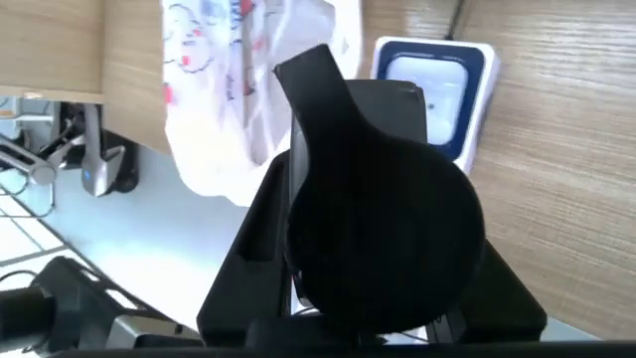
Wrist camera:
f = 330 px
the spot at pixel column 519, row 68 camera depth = 29.3 centimeters
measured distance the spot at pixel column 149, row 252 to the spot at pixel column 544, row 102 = 207.8 centimeters
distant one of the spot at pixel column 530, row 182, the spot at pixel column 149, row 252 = the spot at pixel column 149, row 252
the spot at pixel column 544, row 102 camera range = 28.5 centimeters
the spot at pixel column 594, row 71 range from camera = 26.6 centimeters
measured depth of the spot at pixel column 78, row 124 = 178.4 centimeters
